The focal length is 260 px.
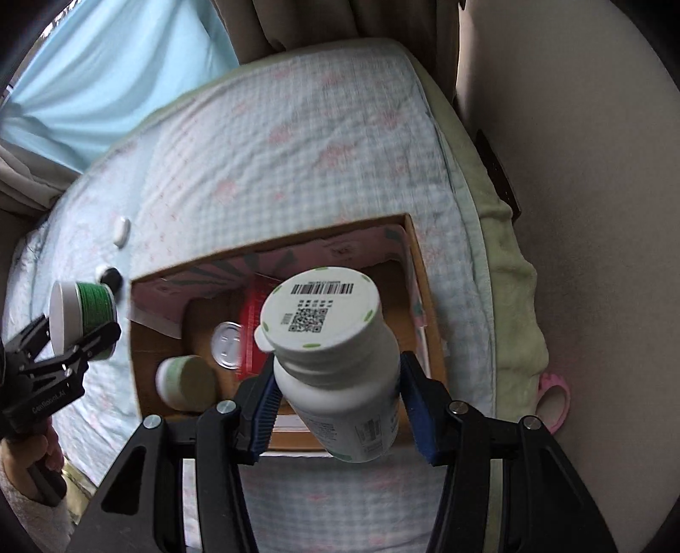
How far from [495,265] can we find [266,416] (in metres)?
0.284

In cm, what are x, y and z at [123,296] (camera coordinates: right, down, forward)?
(-40.6, 0.9, 36.4)

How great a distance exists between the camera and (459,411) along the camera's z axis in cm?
6.9

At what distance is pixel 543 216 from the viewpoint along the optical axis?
0.351 metres

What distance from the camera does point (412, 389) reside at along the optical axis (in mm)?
89

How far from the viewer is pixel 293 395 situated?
0.086m

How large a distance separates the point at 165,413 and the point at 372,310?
31.0 centimetres

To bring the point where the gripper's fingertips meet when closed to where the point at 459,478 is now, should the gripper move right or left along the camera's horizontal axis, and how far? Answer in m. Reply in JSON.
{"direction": "right", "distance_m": 0.027}

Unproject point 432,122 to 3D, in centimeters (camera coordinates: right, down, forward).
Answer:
(13.1, -24.0, 29.7)

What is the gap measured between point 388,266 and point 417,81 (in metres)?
0.343

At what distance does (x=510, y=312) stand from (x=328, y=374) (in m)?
0.268

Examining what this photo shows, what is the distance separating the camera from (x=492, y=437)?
61mm

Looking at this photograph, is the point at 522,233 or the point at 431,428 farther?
the point at 522,233

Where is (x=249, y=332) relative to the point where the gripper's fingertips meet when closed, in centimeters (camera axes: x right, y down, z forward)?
(-8.4, 0.1, 9.7)

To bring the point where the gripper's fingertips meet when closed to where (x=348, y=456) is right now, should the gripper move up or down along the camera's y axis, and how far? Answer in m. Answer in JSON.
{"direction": "down", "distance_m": 0.052}

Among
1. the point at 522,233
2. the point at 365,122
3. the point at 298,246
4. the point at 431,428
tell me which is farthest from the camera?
the point at 522,233

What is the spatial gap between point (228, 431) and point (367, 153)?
34.1 cm

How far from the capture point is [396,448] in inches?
9.52

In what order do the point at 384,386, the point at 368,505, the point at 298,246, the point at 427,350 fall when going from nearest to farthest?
the point at 384,386 < the point at 427,350 < the point at 298,246 < the point at 368,505

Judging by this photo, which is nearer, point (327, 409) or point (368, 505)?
point (327, 409)

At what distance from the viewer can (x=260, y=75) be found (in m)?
0.389

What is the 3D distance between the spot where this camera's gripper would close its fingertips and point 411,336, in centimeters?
14.7

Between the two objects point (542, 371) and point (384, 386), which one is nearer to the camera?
point (384, 386)

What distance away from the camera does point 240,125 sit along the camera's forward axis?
1.224ft

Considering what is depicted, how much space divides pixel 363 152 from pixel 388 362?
307mm

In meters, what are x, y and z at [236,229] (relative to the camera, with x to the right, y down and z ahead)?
(-0.143, -0.084, 0.330)

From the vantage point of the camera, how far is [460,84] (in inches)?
18.93
